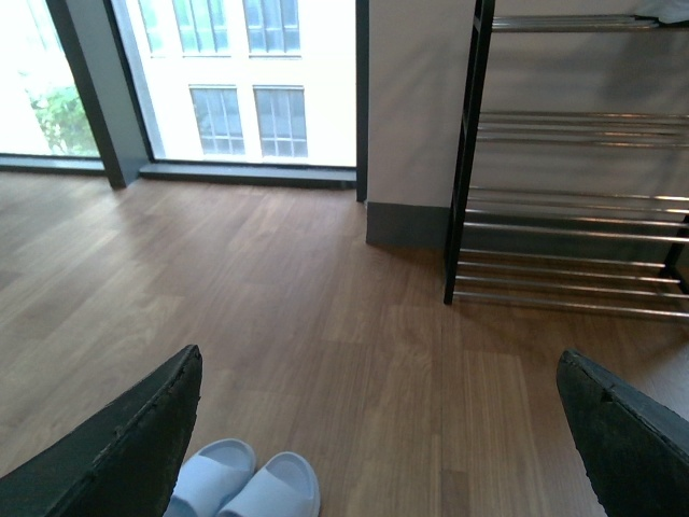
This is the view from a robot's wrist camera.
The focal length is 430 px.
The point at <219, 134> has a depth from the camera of 1572 millimetres.
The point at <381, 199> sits 1090 millimetres from the camera.
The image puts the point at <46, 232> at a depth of 1235 millimetres.
